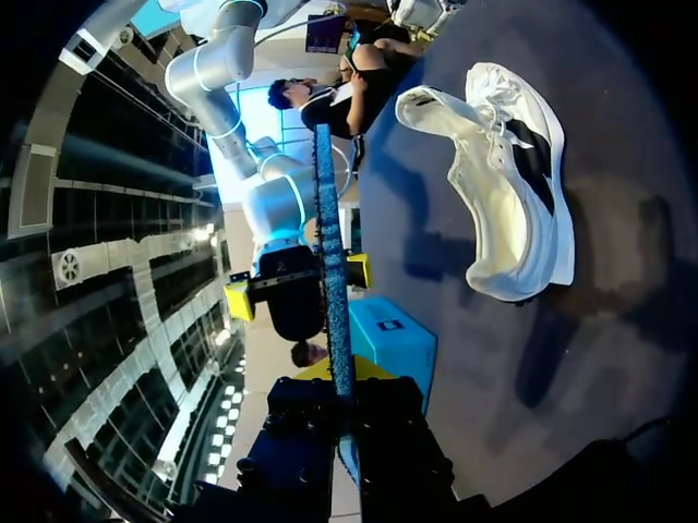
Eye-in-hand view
### Find the distance between the spot at pixel <283, 260> and the spot at pixel <167, 332>. I need it in m.
Looks like 5.75 m.

### Find the distance between the spot at pixel <267, 317> and the spot at pixel <264, 329>. I need it in m.
Looks like 0.19 m.

### Find the distance between the spot at pixel <256, 340> and the spot at pixel <298, 270>. I need it in m.
Looks like 2.73 m.

